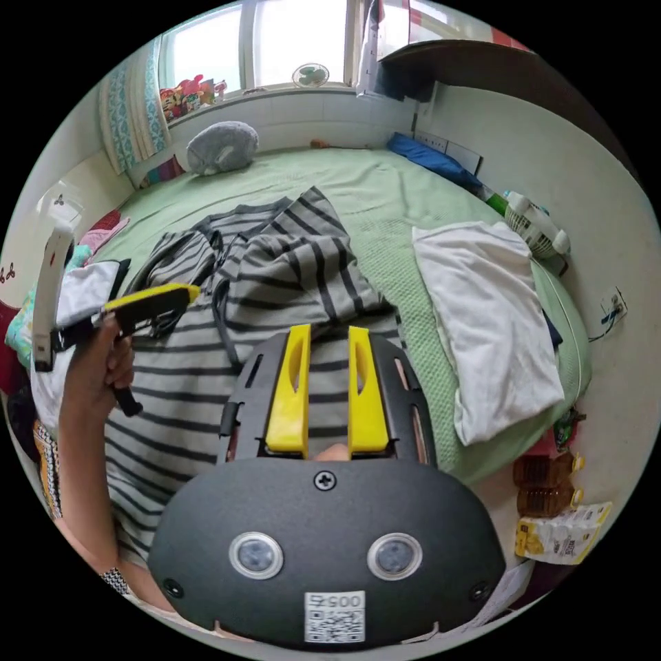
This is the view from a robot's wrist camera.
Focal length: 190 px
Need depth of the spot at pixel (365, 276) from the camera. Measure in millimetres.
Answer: 298
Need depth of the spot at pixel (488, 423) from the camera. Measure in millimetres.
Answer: 169
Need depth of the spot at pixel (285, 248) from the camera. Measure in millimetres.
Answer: 279
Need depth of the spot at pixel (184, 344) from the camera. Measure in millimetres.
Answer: 253
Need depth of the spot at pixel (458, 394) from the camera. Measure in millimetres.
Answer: 208
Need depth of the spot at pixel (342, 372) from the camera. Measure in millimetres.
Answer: 227
